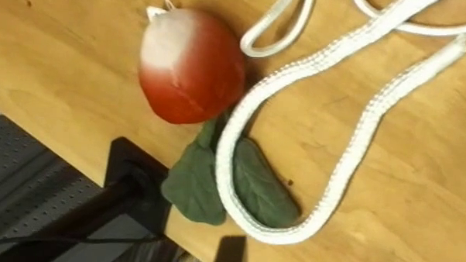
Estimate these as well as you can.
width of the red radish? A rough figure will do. about 7 centimetres
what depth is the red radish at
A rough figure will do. about 38 centimetres
